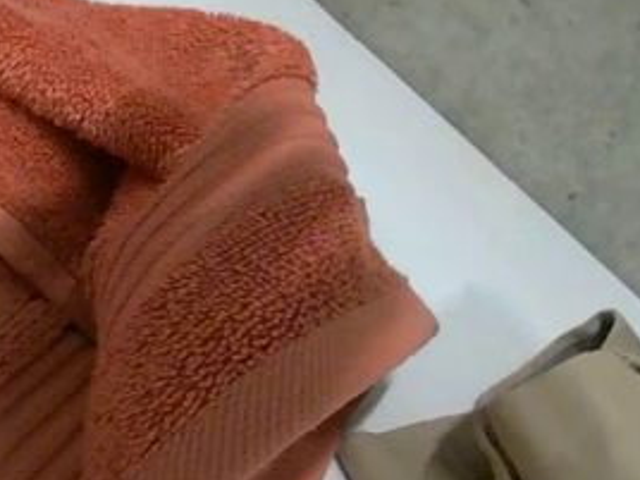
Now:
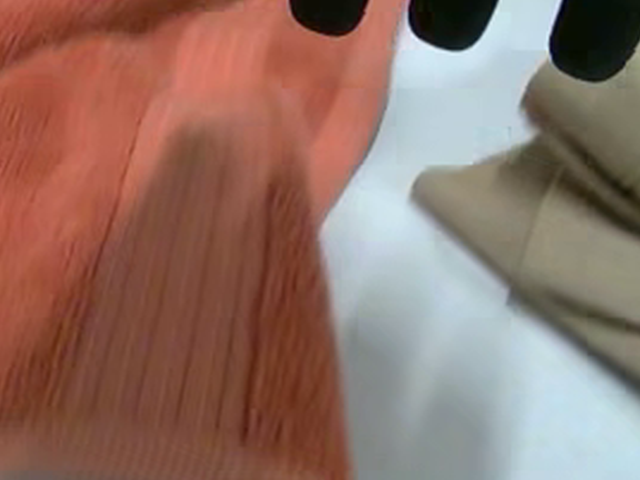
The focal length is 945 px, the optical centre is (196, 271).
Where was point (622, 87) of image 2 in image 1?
[588, 453]
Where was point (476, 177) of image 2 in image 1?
[407, 458]
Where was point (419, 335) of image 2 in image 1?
out of view
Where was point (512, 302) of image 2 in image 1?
out of view
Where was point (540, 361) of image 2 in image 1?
out of view
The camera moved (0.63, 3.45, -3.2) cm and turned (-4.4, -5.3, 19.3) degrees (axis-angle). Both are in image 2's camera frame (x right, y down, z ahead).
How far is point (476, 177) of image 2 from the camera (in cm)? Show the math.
In image 1: (407, 458)
Lens distortion: small
Without the rotation = (407, 458) rotated by (4.4, 5.3, -19.3) degrees = (536, 293)
Shift in y = 293 - 177 = 116 px
Pixels from centre = 293 - 271 = 22 px
Depth = (focal length * move down - pixels from centre * move ahead) / shift = (945 * 3.45 - 22 * (-3.2)) / 116 = (3260.25 - (-70.4)) / 116 = 3330.65 / 116 = 28.7 cm
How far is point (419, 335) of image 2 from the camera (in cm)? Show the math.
In image 1: out of view, so can't triangulate
Estimated depth ~ 24.2 cm
